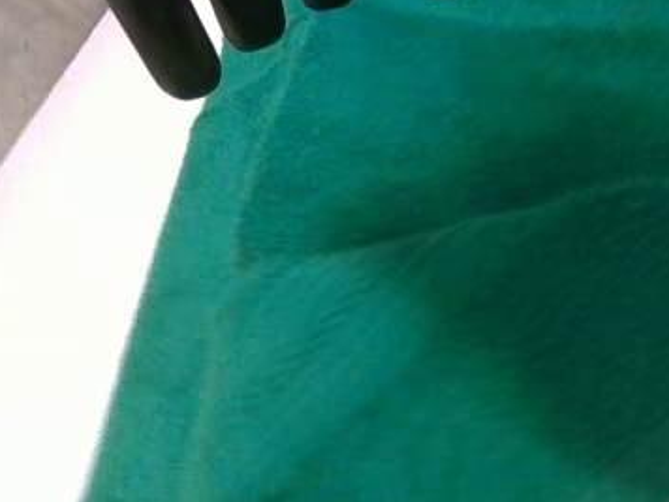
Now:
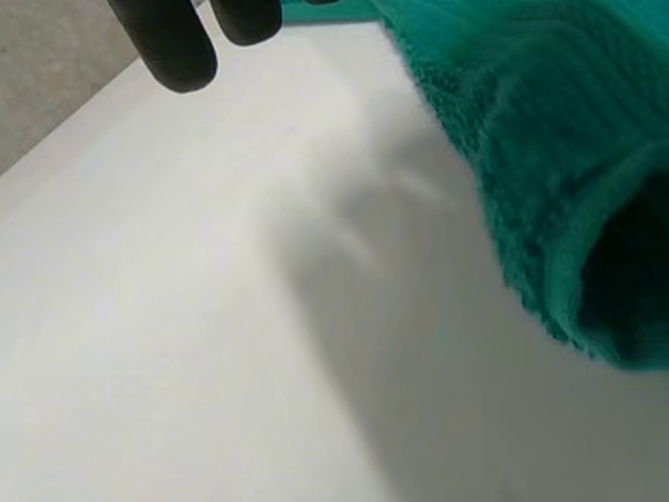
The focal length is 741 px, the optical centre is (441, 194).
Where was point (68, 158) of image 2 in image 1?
out of view
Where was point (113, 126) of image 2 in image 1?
out of view
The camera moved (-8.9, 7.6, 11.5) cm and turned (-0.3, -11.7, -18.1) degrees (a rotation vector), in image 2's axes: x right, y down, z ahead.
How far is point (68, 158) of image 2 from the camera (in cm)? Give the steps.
In image 1: out of view, so can't triangulate
Depth ≈ 48.7 cm
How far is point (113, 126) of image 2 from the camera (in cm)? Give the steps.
In image 1: out of view, so can't triangulate
Depth ≈ 47.7 cm
